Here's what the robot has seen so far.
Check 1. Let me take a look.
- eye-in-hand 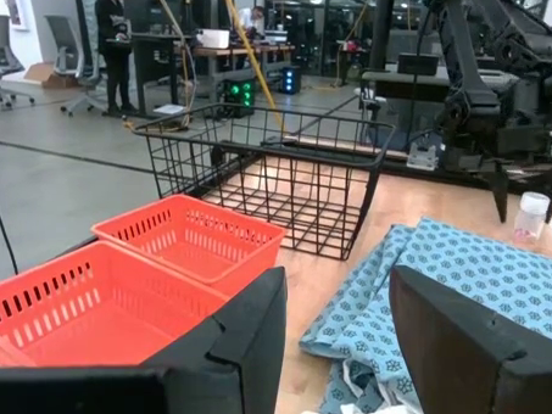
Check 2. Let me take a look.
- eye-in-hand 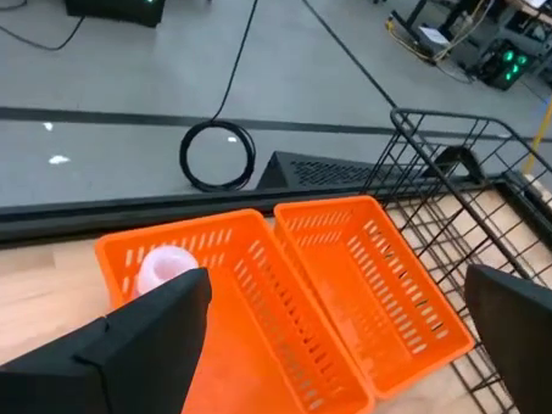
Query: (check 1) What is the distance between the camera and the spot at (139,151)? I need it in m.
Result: 3.52
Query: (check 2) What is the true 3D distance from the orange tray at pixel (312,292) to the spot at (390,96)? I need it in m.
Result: 2.82
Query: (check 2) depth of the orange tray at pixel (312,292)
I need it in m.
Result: 0.28
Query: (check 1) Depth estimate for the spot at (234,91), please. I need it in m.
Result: 4.68
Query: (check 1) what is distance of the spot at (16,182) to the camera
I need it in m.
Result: 2.90
